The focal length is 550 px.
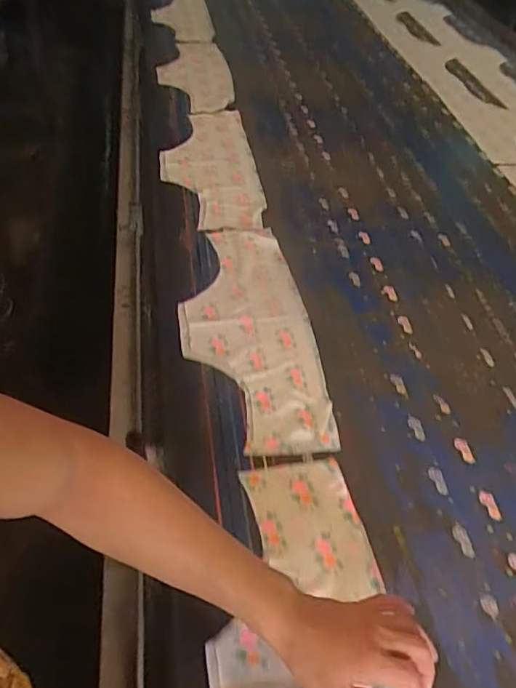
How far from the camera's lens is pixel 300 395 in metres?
0.752

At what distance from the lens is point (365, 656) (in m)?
0.453

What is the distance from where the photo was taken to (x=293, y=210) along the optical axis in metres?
1.083

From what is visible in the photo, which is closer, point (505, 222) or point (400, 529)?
point (400, 529)

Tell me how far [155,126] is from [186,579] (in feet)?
3.539

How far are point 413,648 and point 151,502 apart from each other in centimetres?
25.7

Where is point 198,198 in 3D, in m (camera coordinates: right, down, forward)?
(-0.115, -0.280, 1.063)

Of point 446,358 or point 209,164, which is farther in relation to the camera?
point 209,164

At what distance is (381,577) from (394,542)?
0.143 feet

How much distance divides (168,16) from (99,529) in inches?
68.60

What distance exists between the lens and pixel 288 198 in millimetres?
1103

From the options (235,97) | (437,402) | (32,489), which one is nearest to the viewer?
(32,489)

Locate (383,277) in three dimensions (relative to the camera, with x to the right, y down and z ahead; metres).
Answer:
(0.220, -0.117, 0.972)

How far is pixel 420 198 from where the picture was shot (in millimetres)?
1116

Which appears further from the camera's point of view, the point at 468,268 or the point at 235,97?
the point at 235,97

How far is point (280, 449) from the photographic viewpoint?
694 millimetres

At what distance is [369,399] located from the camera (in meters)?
0.768

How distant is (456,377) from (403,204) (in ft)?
1.529

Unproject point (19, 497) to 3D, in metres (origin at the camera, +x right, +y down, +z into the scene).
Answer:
(-0.174, 0.112, 0.403)

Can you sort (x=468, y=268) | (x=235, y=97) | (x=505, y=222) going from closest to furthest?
(x=468, y=268), (x=505, y=222), (x=235, y=97)

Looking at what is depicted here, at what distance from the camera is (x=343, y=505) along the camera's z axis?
2.108ft

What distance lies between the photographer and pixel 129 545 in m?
0.470

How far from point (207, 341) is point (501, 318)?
0.488 metres
